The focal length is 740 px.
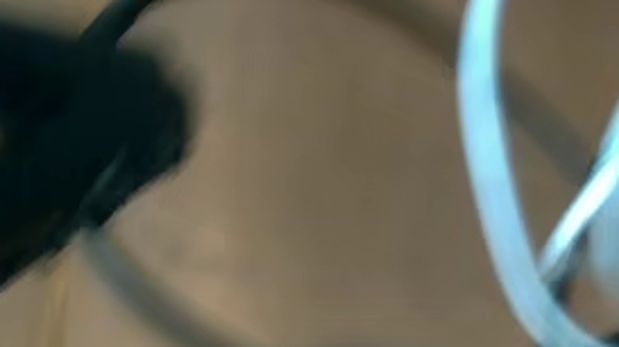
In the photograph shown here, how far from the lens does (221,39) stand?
1.481ft

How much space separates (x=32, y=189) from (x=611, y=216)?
0.480 feet

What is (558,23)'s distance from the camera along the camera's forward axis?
21.7 cm

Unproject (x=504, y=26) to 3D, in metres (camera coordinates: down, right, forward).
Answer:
(-0.048, 0.064, 0.238)

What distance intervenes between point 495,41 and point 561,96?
37mm

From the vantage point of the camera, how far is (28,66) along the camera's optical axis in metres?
0.112

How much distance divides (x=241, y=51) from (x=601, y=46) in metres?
0.253

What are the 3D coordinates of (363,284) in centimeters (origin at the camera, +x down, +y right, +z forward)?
(4.5, 2.3, 29.9)

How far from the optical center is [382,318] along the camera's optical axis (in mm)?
285

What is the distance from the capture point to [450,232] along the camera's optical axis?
253 millimetres

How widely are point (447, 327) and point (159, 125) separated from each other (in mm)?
161

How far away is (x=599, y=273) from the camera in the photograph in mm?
193

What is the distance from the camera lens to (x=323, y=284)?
0.327 m

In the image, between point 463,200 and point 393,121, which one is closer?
point 463,200

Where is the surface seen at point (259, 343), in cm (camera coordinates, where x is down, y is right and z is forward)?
(8.7, -2.4, 37.9)

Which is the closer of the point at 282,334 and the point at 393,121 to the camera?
the point at 393,121

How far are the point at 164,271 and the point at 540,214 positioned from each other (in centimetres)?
34.8

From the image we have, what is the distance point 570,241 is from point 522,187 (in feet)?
0.088

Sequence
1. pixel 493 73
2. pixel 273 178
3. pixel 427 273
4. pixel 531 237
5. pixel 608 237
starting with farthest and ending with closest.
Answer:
pixel 273 178
pixel 427 273
pixel 493 73
pixel 531 237
pixel 608 237

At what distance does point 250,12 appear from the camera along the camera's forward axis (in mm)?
418

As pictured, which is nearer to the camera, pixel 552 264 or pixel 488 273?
pixel 552 264

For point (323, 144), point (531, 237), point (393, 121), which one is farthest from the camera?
point (323, 144)

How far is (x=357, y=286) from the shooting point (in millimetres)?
303
